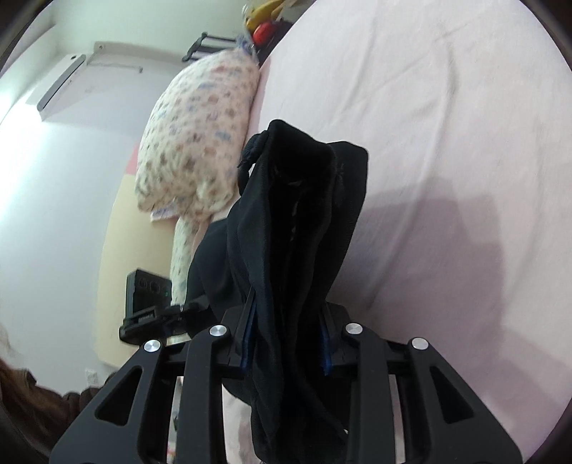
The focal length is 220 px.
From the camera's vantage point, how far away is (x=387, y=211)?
0.182 metres

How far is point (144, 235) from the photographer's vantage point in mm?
1094

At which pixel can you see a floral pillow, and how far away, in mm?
(200, 143), 537 mm

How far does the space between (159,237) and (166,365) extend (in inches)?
49.97

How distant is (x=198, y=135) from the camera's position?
1.770ft

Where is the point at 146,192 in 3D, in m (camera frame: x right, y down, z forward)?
(-0.499, -0.139, 0.669)

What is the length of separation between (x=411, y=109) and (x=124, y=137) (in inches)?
76.55

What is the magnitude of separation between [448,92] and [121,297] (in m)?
1.412

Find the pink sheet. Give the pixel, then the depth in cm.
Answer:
[447,143], 13.0 cm

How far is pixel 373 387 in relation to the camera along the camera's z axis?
0.049 m

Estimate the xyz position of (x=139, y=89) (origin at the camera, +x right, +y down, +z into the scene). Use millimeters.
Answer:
(-1505, -1474, 1539)

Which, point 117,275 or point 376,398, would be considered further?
point 117,275

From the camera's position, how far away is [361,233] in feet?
0.671

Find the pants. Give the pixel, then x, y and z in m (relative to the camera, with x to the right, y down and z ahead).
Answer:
[297,221], at (0.006, -0.005, 0.110)

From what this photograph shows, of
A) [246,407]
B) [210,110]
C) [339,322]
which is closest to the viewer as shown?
[339,322]

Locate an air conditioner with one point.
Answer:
(63, 83)

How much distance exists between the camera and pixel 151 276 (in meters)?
0.321

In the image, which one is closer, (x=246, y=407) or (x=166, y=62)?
(x=246, y=407)

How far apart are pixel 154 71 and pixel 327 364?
2.948 metres

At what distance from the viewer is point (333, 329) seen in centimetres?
8.4

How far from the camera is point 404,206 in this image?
16.5 centimetres
